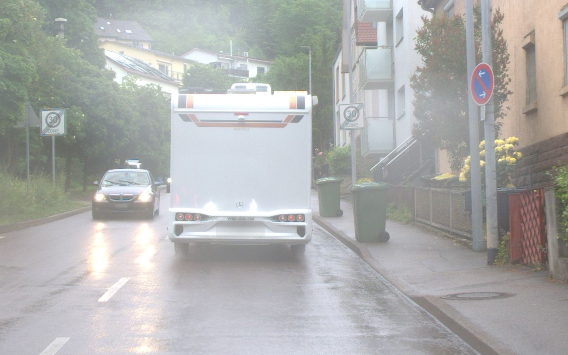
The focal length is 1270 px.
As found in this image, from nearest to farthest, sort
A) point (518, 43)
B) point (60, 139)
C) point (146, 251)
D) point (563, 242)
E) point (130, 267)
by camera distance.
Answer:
point (563, 242) < point (130, 267) < point (146, 251) < point (518, 43) < point (60, 139)

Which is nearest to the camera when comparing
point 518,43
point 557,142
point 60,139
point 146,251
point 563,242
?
point 563,242

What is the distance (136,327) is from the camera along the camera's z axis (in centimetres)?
1196

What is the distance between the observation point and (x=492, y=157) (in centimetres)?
2136

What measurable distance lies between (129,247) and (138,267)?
182 inches

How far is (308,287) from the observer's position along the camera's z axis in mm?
19423

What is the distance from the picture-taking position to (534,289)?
14.1 m

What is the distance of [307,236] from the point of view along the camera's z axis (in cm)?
1936

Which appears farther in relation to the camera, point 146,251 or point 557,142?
point 557,142

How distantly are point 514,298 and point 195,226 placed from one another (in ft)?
23.2

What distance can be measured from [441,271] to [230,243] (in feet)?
11.0

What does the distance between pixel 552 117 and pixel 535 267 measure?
938 cm

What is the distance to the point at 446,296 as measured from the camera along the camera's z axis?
45.9 ft

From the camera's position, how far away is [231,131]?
1937 centimetres

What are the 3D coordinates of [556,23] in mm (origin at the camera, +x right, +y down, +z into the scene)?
(5431, -3039, 25490)

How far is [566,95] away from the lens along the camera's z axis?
81.2 feet

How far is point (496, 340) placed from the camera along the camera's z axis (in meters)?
10.3

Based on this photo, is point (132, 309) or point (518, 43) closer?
point (132, 309)

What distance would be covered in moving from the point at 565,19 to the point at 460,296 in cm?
1244

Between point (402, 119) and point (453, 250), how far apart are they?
92.0 ft

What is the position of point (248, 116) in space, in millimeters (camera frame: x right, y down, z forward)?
(-538, -918, 19392)

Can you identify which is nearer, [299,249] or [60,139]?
[299,249]

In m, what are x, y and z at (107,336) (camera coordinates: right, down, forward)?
(-1.54, 1.39, 11.14)
